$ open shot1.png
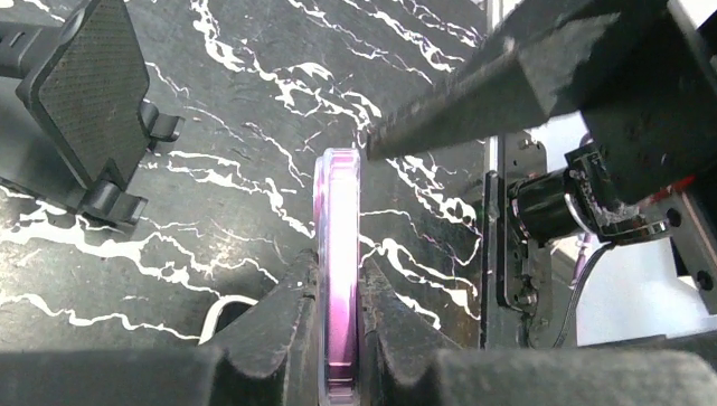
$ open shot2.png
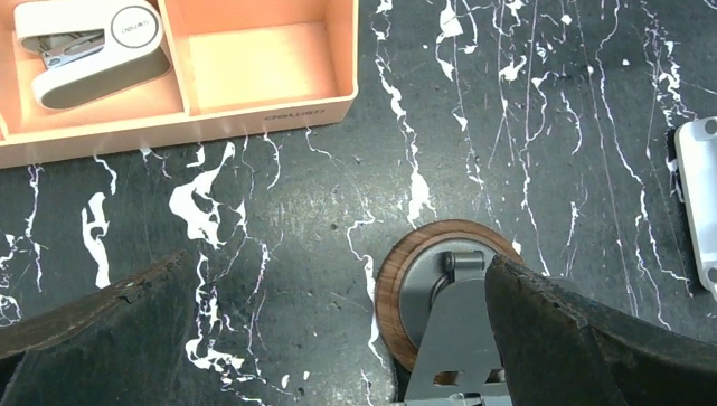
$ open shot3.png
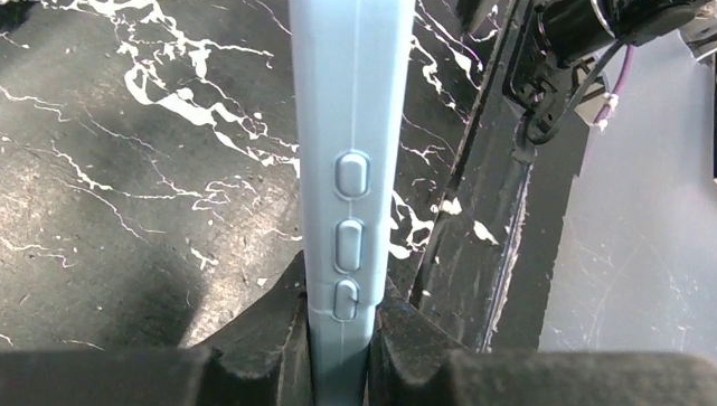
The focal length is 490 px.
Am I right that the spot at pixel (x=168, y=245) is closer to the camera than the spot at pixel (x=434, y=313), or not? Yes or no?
yes

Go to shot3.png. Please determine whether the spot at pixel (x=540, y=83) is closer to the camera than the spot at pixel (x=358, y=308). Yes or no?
no

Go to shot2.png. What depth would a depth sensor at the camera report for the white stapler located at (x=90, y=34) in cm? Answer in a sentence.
The scene depth at the white stapler located at (x=90, y=34) is 21.6 cm.

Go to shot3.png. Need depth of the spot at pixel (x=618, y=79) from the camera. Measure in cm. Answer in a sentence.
From the lens, the spot at pixel (x=618, y=79) is about 53.3 cm away.

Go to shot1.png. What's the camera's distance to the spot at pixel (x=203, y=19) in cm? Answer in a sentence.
The spot at pixel (x=203, y=19) has a depth from the camera of 32.7 cm.

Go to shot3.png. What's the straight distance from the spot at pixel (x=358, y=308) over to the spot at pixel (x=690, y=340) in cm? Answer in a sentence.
The vector from the spot at pixel (x=358, y=308) to the spot at pixel (x=690, y=340) has a length of 57.5 cm.

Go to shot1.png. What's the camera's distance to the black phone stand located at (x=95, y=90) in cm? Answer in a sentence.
The distance from the camera to the black phone stand located at (x=95, y=90) is 19.7 cm.

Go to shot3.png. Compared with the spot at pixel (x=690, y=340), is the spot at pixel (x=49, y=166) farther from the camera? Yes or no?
no

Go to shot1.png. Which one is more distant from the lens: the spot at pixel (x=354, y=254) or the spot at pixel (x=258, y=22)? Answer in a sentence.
Between the spot at pixel (x=354, y=254) and the spot at pixel (x=258, y=22), the one lying at greater depth is the spot at pixel (x=258, y=22).

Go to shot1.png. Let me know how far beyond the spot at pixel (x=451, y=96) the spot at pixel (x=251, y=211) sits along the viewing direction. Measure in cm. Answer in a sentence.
Compared with the spot at pixel (x=451, y=96), the spot at pixel (x=251, y=211) is farther from the lens by 16.6 cm.

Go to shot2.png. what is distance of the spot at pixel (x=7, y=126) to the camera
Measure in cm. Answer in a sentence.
Looking through the camera, the spot at pixel (x=7, y=126) is about 21.1 cm away.

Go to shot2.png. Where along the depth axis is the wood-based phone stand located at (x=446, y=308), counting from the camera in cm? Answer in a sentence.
The z-distance from the camera to the wood-based phone stand located at (x=446, y=308) is 21.4 cm.

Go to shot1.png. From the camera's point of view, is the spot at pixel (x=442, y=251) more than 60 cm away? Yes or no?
no

